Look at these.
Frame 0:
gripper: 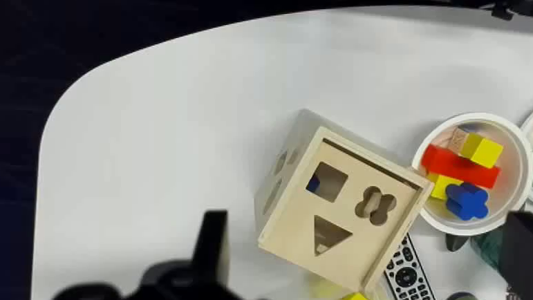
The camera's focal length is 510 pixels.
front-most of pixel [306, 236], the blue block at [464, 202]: pixel [306, 236]
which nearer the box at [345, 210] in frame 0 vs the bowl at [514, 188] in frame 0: box
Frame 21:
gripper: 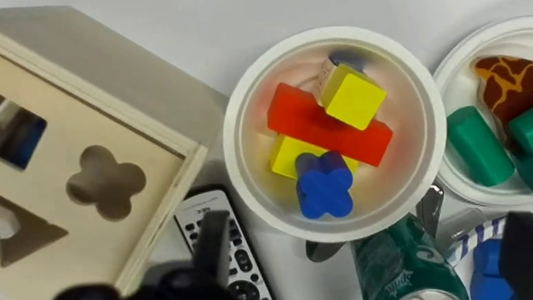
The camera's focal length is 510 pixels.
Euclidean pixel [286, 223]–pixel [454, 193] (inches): 6
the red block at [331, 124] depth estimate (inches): 15
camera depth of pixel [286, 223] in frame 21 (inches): 15
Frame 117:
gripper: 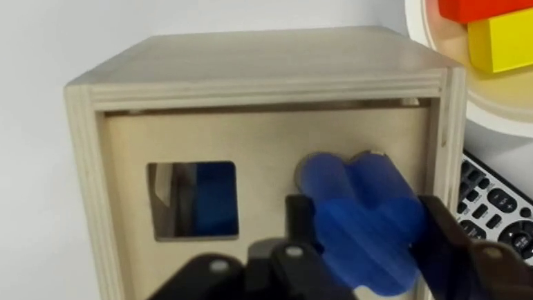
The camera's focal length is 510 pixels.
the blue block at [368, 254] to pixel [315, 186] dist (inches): 1
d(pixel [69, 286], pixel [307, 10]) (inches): 10
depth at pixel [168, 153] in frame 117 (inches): 8
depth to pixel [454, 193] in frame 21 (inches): 17
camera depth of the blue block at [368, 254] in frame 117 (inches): 6
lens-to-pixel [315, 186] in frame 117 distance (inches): 7
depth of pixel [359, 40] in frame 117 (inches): 10
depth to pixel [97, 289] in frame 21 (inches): 4
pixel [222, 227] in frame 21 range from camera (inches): 6
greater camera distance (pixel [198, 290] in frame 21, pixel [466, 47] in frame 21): pixel [466, 47] in frame 21
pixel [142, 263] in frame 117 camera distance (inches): 8
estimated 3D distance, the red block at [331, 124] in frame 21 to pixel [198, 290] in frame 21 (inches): 11
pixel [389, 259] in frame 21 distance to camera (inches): 14
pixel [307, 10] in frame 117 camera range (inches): 12
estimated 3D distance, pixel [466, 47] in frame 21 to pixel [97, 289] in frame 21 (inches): 14
